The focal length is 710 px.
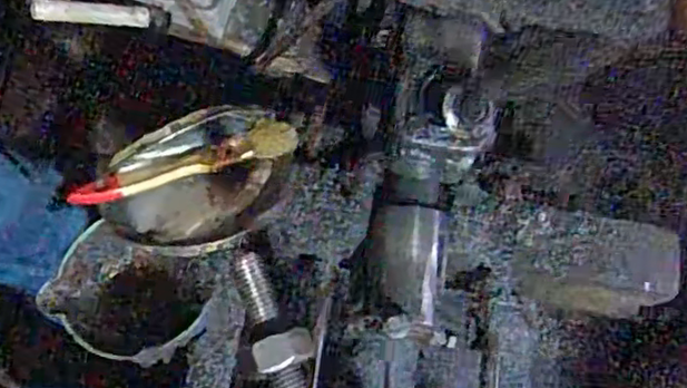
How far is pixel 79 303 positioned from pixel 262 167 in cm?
18.1

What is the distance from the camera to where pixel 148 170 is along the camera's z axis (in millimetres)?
559

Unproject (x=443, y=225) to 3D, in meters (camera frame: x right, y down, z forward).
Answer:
(0.078, 0.025, 0.557)

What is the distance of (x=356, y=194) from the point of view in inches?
22.21

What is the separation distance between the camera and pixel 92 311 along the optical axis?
0.568 m

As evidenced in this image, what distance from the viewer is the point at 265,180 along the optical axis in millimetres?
568

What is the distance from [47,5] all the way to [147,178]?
0.727 ft

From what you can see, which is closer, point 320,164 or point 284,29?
point 320,164

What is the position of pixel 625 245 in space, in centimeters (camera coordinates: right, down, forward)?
(22.7, 4.2, 57.6)

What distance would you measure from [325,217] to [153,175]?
0.457 feet

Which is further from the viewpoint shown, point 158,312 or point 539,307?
point 539,307

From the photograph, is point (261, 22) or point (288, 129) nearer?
point (288, 129)

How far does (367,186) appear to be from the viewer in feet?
1.851

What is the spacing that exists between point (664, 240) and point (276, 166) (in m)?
0.317

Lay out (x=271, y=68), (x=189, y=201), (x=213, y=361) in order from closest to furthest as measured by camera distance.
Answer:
(x=189, y=201), (x=213, y=361), (x=271, y=68)

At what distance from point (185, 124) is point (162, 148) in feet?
0.125

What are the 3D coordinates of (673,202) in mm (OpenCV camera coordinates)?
(264, 7, 573)

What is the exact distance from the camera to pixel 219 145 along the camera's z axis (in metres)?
0.569

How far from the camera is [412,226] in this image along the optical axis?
558 millimetres

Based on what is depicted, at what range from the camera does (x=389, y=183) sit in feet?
1.831

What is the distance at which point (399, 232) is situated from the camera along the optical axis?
55.9cm

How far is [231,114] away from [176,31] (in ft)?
0.636

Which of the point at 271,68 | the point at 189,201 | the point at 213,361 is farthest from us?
the point at 271,68
